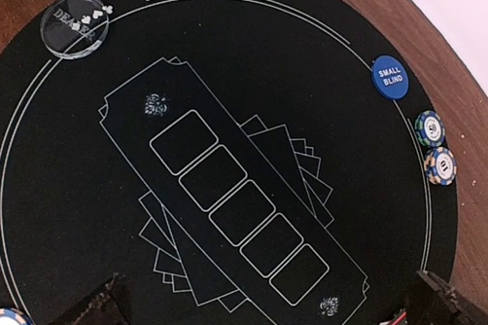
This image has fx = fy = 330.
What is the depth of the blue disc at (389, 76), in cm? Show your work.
Real size ≈ 4.9 cm
Edge pixels: (379, 56), (400, 98)
Size in the image = sqrt((400 - 379)^2 + (98 - 56)^2) = 47 px
Distance = focal length * real size / size in the image = 330 * 4.9 / 47 = 34.4 cm
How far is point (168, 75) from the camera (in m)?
0.257
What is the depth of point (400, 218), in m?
0.293
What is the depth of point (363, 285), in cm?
26.4
